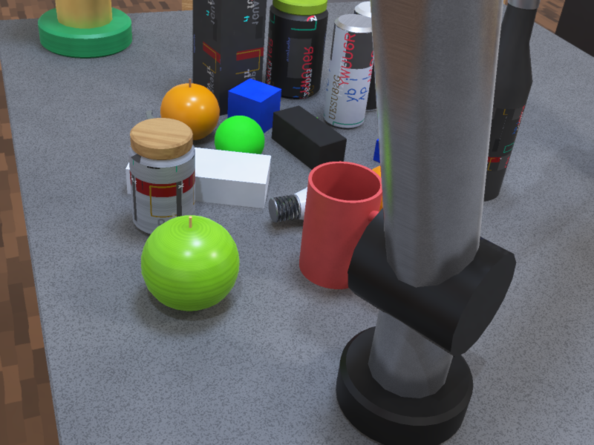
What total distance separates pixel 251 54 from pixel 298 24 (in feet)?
0.238

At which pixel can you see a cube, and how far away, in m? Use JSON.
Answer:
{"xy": [255, 102], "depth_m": 0.851}

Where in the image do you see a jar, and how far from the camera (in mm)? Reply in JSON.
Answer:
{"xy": [296, 47], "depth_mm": 916}

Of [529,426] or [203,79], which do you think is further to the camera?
[203,79]

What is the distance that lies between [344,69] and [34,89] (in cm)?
40.4

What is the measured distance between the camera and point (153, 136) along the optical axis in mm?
650

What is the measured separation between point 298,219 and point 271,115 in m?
0.194

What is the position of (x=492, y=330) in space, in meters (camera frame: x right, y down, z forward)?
(0.173, 0.095, 0.630)

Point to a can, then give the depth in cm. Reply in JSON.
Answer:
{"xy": [349, 72], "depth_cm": 85.9}

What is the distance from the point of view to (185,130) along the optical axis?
0.663 meters

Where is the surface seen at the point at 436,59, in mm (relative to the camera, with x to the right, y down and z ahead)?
(61, -71, 312)

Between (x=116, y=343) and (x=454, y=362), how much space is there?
269 millimetres

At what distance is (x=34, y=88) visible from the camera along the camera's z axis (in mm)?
927

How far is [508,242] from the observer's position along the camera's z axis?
0.740 metres

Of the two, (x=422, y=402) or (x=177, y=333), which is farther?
(x=177, y=333)

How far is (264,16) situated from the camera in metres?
0.866

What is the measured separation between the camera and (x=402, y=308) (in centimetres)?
46.1

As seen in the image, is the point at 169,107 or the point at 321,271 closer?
the point at 321,271

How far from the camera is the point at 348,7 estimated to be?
4.204 feet

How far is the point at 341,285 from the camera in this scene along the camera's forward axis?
65.4cm
